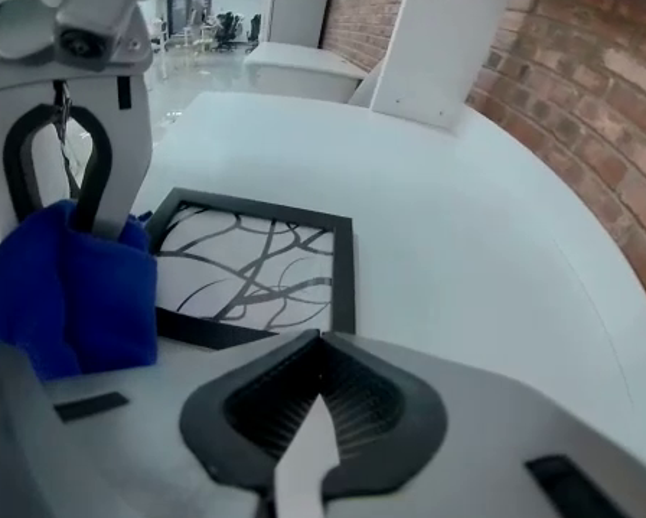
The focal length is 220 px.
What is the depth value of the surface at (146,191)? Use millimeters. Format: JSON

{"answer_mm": 166}

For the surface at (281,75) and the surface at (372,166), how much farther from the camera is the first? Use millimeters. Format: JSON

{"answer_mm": 447}

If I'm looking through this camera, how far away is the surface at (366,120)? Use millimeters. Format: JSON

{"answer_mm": 360}

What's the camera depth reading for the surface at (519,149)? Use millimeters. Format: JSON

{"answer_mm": 291}

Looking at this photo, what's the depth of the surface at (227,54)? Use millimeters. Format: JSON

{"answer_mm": 2472}

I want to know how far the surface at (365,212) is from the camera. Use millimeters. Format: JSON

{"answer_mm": 212}

